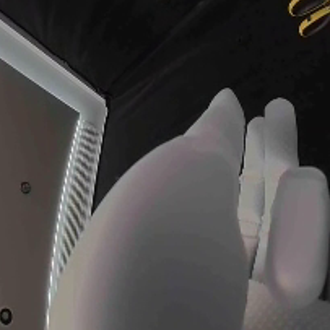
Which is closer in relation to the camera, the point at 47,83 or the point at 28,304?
the point at 28,304

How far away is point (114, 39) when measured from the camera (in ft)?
4.666

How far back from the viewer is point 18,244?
3.667ft

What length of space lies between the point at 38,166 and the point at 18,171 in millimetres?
133

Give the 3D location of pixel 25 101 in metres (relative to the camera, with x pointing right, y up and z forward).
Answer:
(-0.939, 0.336, 1.319)

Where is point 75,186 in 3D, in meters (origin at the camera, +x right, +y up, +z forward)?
(-0.607, -0.110, 1.448)

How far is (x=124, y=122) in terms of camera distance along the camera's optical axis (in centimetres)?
144.8

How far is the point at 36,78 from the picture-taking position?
1.405m

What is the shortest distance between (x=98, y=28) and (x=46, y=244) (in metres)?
1.138

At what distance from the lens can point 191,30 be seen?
1088mm

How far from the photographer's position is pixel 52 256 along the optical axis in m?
1.237

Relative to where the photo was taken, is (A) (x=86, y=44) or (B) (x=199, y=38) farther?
(A) (x=86, y=44)

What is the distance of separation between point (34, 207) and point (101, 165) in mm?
534

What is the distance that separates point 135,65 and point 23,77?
31.05 inches

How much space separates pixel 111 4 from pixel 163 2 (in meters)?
0.319

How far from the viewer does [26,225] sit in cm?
118.1

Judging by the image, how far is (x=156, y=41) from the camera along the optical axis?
4.421ft

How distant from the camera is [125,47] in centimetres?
146.6

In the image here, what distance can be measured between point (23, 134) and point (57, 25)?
0.622 m

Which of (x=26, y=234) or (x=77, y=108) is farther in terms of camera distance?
(x=77, y=108)

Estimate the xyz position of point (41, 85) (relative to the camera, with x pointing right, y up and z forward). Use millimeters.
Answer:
(-885, 448, 1428)
